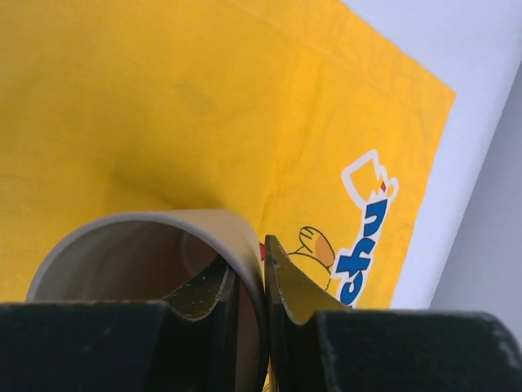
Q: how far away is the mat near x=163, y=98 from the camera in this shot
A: 196 millimeters.
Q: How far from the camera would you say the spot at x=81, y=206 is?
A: 183 millimeters.
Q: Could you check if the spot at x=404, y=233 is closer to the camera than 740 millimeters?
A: Yep.
